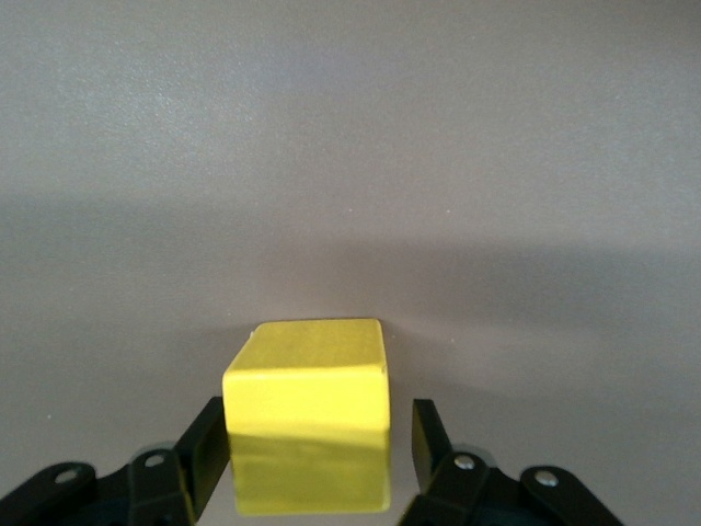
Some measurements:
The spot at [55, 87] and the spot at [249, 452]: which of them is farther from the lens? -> The spot at [55, 87]
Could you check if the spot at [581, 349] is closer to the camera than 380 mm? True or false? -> True
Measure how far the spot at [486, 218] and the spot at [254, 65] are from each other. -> 104 mm
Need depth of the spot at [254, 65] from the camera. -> 155 mm
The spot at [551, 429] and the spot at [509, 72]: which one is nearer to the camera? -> The spot at [509, 72]
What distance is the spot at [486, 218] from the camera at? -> 163 mm
